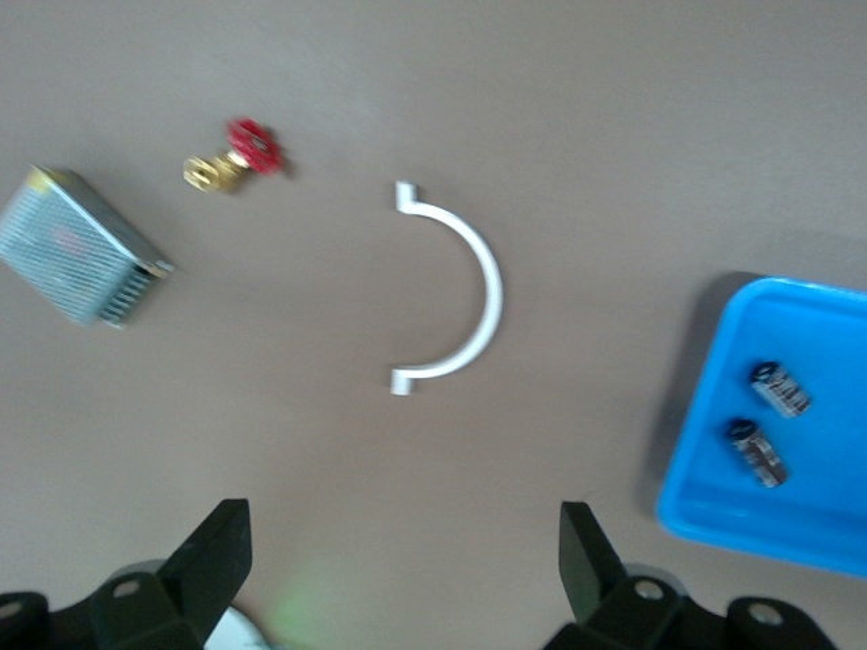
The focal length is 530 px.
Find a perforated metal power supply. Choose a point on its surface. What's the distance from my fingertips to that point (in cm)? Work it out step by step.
Where the fingertips would meet: at (404, 529), depth: about 16.4 cm
Perforated metal power supply: at (68, 243), depth: about 48.8 cm
Ahead = object depth - fingertip depth = 48.8 - 16.4 = 32.4 cm
Right of the fingertips: about -33.6 cm
Down from the fingertips: about -14.4 cm
Straight-line distance = sqrt(ahead^2 + right^2 + down^2) = sqrt(32.4^2 + (-33.6)^2 + (-14.4)^2) = 48.8 cm
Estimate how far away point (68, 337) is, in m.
0.557
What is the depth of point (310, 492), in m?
0.578
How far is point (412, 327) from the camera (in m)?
0.514
